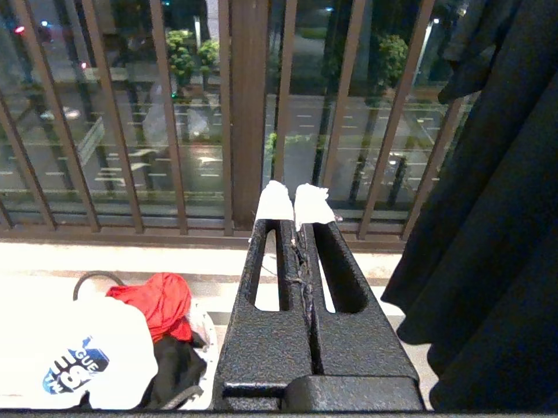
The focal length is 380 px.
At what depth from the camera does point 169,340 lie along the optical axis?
78.4cm

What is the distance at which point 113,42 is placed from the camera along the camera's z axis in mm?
767

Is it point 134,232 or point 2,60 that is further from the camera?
point 134,232

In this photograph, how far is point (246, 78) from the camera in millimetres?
798

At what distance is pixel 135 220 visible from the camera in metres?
1.073

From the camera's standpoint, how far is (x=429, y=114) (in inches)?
34.25

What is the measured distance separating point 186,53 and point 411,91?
493 millimetres

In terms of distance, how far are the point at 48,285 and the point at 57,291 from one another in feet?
0.109

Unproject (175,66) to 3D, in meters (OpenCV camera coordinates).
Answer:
(-0.227, -0.312, 0.807)

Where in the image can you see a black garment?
[525,203]

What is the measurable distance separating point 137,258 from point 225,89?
54.5 centimetres

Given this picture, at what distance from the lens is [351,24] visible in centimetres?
73.4

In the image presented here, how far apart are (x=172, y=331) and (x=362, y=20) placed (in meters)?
0.769

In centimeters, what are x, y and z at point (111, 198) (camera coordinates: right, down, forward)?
(-48.4, -3.2, 105.6)

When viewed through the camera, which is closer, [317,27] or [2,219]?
[317,27]

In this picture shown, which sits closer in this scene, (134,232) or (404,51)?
(404,51)

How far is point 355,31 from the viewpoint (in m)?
0.745

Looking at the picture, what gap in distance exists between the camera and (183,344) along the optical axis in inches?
31.55
